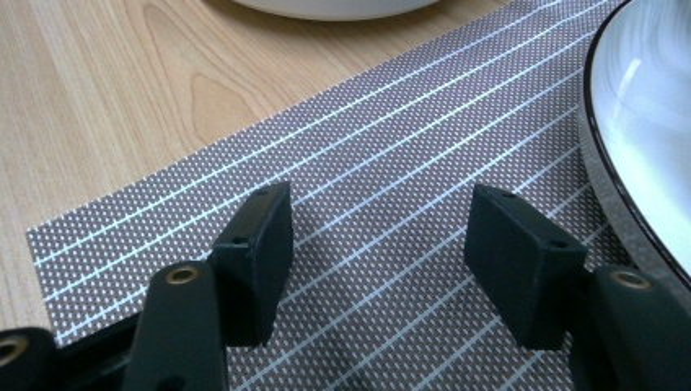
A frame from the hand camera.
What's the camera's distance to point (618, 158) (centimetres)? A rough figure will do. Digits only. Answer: 11
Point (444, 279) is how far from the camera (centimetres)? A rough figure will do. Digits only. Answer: 10
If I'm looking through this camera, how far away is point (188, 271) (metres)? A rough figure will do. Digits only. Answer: 0.06
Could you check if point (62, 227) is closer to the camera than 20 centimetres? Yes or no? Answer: Yes.
